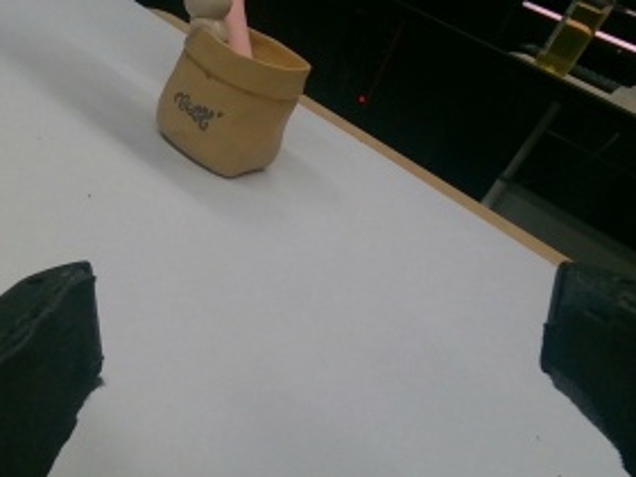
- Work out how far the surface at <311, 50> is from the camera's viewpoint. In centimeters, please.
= 180.6
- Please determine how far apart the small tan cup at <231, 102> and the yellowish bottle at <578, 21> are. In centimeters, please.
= 113.5
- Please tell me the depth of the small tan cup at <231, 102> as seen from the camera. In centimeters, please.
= 28.7
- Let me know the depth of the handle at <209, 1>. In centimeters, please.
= 27.8
